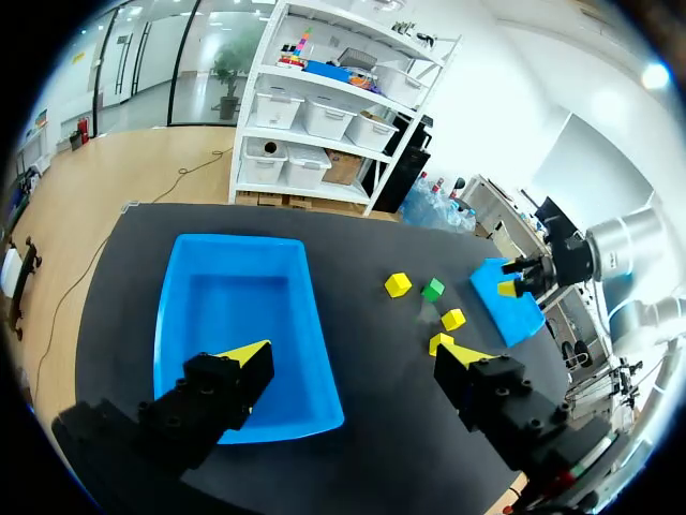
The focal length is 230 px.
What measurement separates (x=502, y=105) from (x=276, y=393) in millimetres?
3126

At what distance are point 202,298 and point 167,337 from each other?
9.5cm

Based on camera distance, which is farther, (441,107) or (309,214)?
(441,107)

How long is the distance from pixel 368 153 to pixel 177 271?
1489 millimetres

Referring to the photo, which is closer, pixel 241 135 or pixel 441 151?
pixel 241 135

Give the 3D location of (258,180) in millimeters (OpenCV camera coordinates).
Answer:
(-645, -555, 1372)

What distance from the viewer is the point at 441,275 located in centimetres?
49.7

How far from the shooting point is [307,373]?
23.3cm

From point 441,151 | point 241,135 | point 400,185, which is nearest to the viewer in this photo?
point 241,135

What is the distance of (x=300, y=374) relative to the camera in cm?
24.2

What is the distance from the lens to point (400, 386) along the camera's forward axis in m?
0.28

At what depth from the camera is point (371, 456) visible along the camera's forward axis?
19.8 cm

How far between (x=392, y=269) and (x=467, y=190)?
2796mm

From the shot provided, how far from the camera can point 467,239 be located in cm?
71.6

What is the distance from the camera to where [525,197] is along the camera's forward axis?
275.2 centimetres

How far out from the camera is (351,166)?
1661 millimetres

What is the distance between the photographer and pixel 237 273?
28.8 cm

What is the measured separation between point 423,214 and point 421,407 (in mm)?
1816

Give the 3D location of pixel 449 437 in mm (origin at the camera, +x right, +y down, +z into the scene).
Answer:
(145, 263, 241)

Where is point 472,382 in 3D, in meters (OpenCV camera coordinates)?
(0.044, 0.045, 0.067)

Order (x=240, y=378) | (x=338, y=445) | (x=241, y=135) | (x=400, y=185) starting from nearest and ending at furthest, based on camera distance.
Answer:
(x=240, y=378) → (x=338, y=445) → (x=241, y=135) → (x=400, y=185)

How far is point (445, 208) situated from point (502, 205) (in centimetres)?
146.0

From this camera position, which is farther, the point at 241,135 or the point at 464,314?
the point at 241,135
